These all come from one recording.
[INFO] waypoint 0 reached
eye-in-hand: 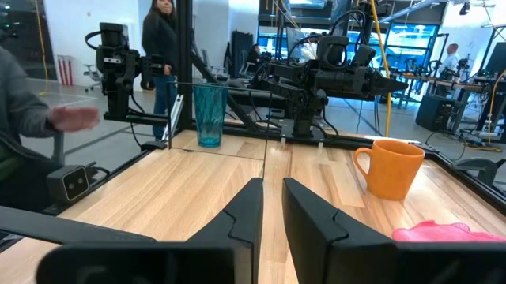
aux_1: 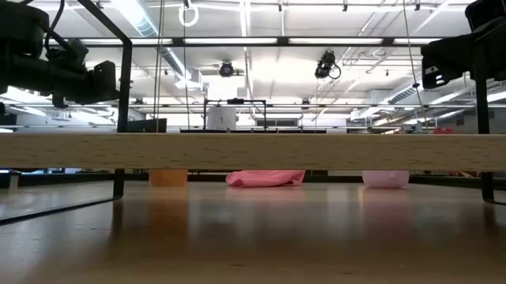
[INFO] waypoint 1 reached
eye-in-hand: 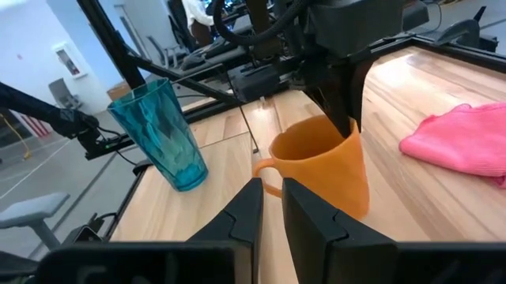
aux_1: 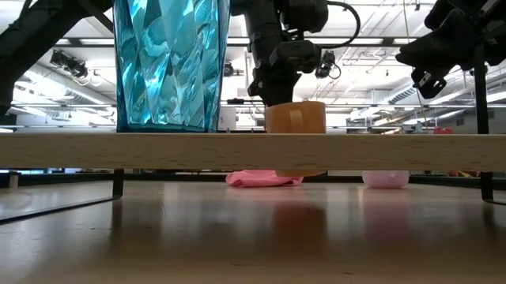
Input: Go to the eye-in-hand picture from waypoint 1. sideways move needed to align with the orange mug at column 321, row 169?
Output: 5.3cm right
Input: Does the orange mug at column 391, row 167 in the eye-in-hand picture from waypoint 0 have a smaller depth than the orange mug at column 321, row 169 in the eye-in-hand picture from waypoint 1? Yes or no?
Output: no
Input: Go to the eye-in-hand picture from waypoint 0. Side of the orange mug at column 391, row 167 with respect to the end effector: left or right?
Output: right
